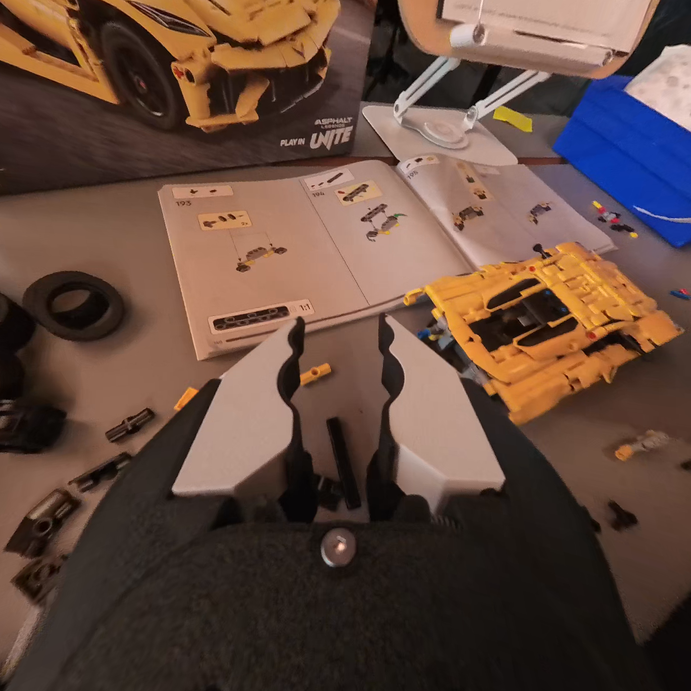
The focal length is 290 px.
What's the z-distance of the point at (682, 564) from the camera (cm)? Round it. Number only.

20

How far do you reckon the point at (23, 268) is from the point at (682, 564) (cm)? Round it. Number only.

51

does the point at (492, 164) exceed 100 centimeters in distance from the camera
Write 1 for yes and 0 for no.

0

What's the distance to the point at (624, 320) from the camera position (cm)? Round it. Number only.

21

I'd like the distance from the camera to the point at (23, 268). I need it in cm. Round it. Number only.

21

Estimate the distance between the camera and the point at (111, 223). I need it in cm. Round it. Number only.

25

Distance of the point at (535, 99) from the lens (cm)? Round it. Number only.

263

